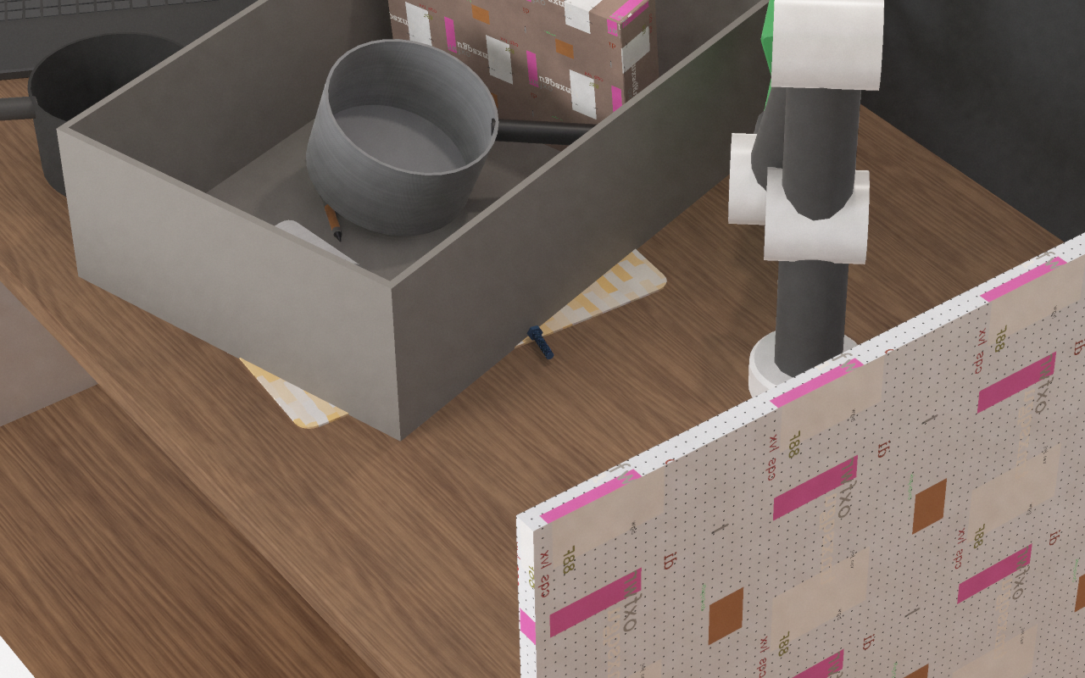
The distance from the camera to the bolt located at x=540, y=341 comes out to 2.6 m.
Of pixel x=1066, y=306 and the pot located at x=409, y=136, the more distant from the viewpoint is the pot located at x=409, y=136.
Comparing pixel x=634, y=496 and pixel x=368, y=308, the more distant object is pixel x=368, y=308.
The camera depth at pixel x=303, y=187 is 2.8 m.
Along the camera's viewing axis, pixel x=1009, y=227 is 2.7 m out.
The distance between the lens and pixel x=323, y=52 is 2.9 m.
